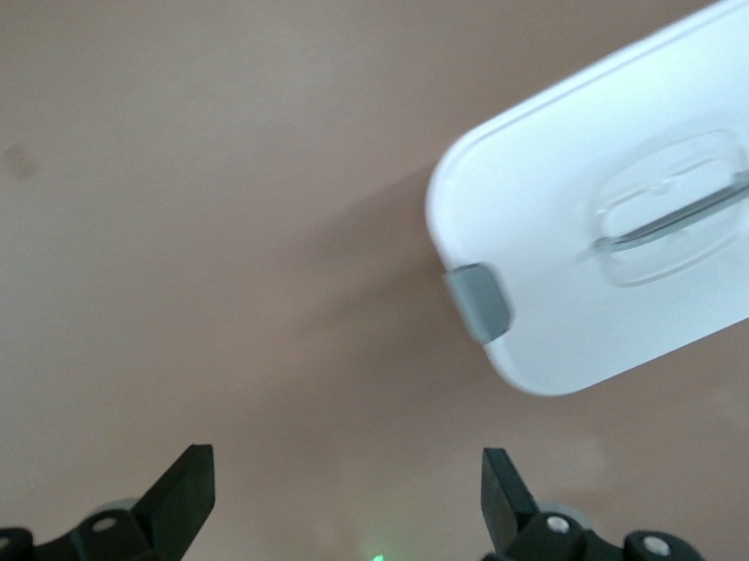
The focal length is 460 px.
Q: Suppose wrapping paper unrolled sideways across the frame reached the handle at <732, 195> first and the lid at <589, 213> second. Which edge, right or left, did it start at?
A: Right.
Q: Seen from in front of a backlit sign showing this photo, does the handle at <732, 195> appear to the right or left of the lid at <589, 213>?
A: Right.
